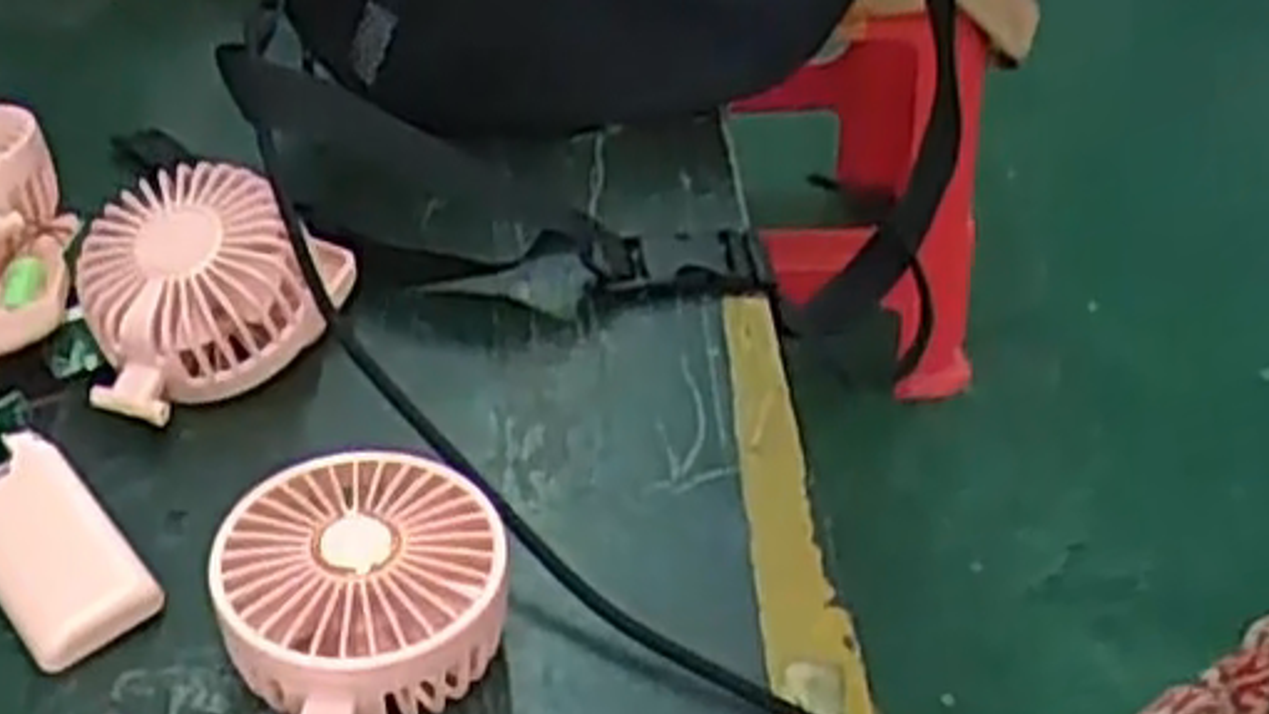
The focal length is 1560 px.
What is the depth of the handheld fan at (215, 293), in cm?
57.5
